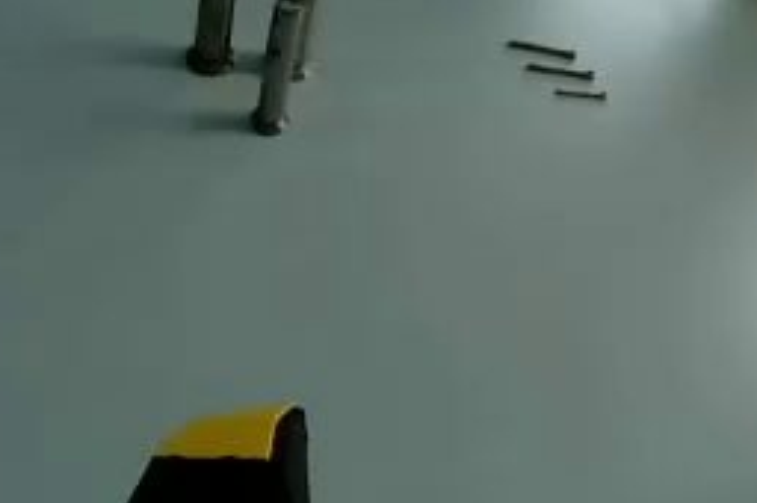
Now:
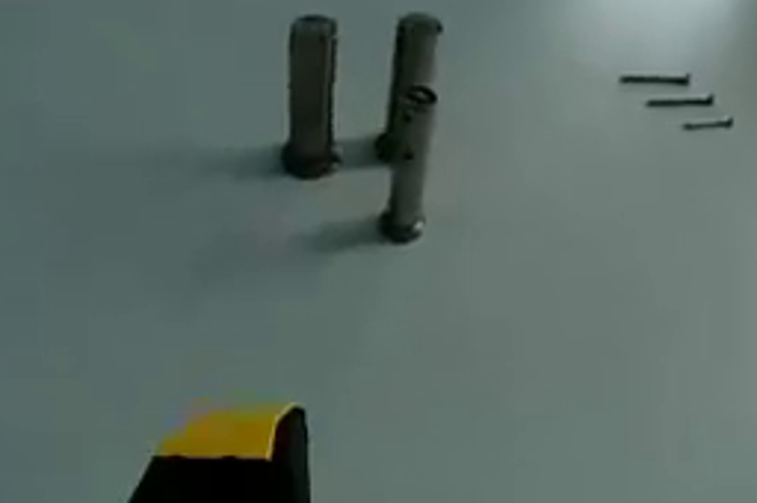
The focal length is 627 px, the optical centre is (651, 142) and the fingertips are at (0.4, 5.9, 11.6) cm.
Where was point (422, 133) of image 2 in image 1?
[287, 36]
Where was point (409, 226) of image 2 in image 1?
[273, 122]
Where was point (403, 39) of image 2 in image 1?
out of view
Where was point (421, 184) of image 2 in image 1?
[285, 83]
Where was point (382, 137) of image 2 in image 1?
[269, 45]
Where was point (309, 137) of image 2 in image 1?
[211, 41]
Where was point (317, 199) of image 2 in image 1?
[205, 91]
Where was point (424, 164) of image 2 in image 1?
[288, 63]
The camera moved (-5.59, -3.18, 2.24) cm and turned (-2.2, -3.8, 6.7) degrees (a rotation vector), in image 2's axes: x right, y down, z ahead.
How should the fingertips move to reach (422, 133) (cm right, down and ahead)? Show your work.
Same point in image 1: (287, 36)
Lens distortion: too large to triangulate
Depth by eye ~ 20.7 cm
Right of the camera ~ -7.9 cm
Down from the camera ~ -0.3 cm
From the fingertips = (right, down, depth) - fingertips = (-7.9, -0.3, 20.7) - (0.4, 5.9, 11.6) = (-8.3, -6.2, 9.1) cm
Between the fingers? no
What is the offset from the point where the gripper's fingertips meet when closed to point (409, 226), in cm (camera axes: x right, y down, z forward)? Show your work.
Same point in image 1: (273, 122)
Lens distortion: noticeable, but triangulation still works here
With the camera's turn undone = (273, 122) rotated by (2.2, 3.8, -6.7) degrees = (326, 139)
Parallax in y = 139 - 226 = -87 px
Pixels from centre = 139 - 142 = -3 px
Depth = (focal length * move down - pixels from centre * move ahead) / parallax = (627 * (-3.18) - (-3) * 2.24) / (-87) = (-1993.86 - (-6.72)) / (-87) = -1987.14 / (-87) = 22.8 cm
Right of the camera ~ -9.3 cm
Down from the camera ~ 3.2 cm
From the fingertips = (right, down, depth) - fingertips = (-9.3, 3.2, 22.8) - (0.4, 5.9, 11.6) = (-9.7, -2.7, 11.2) cm
Between the fingers? no
